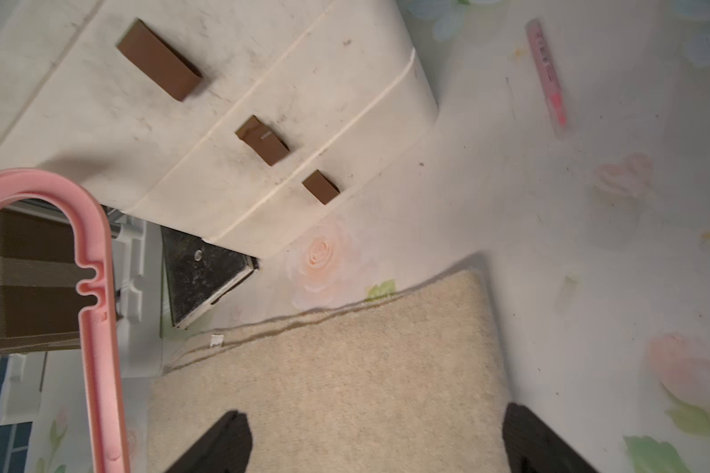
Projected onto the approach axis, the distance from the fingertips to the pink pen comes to 24.5 centimetres.
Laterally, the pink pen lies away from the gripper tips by 16.7 centimetres to the right.
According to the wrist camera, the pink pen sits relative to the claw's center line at 8.2 centimetres up.
